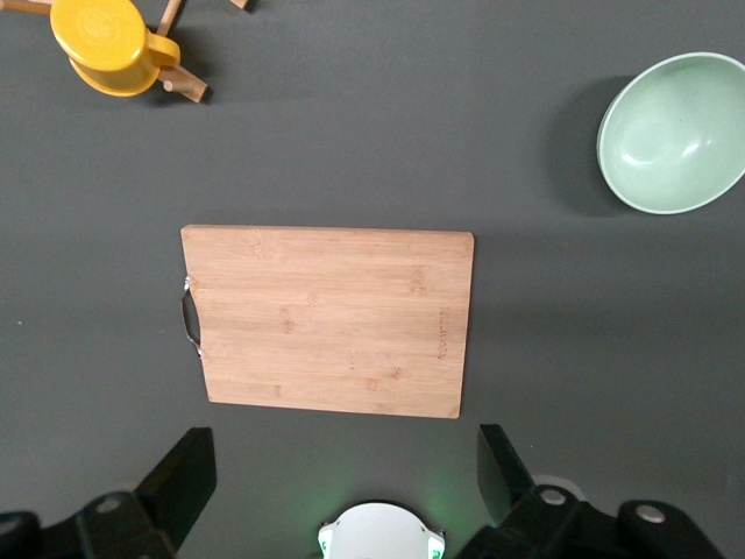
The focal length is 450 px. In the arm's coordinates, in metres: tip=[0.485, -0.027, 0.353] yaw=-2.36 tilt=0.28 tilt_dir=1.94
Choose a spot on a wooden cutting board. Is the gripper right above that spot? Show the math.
Wooden cutting board: at (333, 320)
Where the gripper would land: (402, 233)
Offset right in the picture ≈ -0.082 m
Offset up in the picture ≈ -0.106 m
Picture right, in the arm's axes = (cos(yaw), sin(yaw)) = (cos(-2.36), sin(-2.36)) = (-0.710, -0.704)
Picture up, in the arm's axes = (-sin(yaw), cos(yaw)) = (0.704, -0.710)
Move = offset right * picture right + offset up * picture up = -0.082 * (-0.710, -0.704) + (-0.106) * (0.704, -0.710) = (-0.016, 0.133) m
Goal = tip + move = (0.485, -0.027) + (-0.016, 0.133) = (0.469, 0.106) m
Length of the move = sqrt((-0.016)^2 + 0.133^2) = 0.134 m
Lined up (within 0.02 m)? 0.134 >= 0.02, so no
